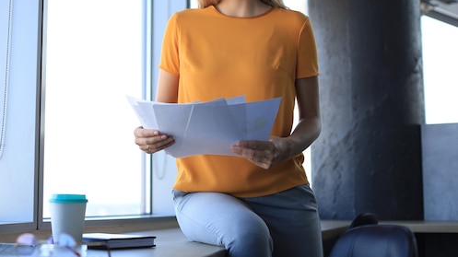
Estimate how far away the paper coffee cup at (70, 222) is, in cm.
165.2
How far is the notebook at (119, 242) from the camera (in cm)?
176.1
